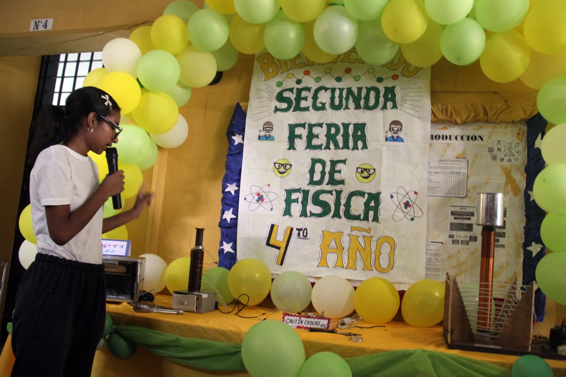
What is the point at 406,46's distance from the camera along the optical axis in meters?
2.39

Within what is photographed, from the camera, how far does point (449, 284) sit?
6.59ft

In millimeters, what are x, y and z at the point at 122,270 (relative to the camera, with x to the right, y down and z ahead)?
(-844, 431, 2490)

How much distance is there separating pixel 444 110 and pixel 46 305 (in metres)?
2.10

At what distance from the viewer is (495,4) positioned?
202 cm

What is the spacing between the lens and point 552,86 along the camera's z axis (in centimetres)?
205

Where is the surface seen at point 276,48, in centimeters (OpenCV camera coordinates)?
(-3, -73, 246)

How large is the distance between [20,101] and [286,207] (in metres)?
3.11

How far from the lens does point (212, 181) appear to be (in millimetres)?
3014

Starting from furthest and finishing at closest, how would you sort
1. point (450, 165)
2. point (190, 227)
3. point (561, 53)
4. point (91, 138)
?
point (190, 227) > point (450, 165) > point (561, 53) > point (91, 138)

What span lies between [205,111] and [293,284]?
132 cm

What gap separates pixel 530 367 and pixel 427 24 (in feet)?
4.95

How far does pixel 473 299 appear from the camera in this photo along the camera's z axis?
2115mm

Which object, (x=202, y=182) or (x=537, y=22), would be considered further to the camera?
(x=202, y=182)

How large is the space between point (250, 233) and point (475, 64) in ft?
5.21

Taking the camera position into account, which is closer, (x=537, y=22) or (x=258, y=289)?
(x=537, y=22)

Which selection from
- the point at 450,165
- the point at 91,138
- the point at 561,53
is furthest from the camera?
the point at 450,165

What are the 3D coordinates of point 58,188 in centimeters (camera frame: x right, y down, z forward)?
(-74, 0, 155)

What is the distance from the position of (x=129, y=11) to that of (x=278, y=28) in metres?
1.47

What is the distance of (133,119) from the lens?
8.84 feet

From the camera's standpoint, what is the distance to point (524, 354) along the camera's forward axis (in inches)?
74.0

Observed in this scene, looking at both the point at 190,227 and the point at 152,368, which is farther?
the point at 190,227

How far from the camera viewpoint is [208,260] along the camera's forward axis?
2.93 meters
